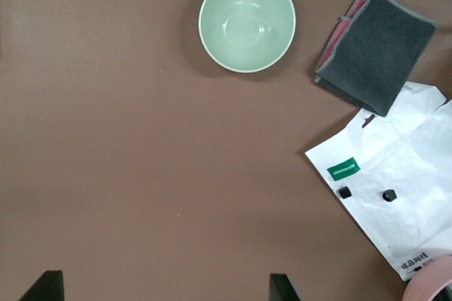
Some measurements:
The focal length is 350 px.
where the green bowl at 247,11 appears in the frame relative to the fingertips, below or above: above
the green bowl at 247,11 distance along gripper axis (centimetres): 33
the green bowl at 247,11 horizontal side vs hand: right
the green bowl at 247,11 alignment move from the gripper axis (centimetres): 9 to the right, 21 up
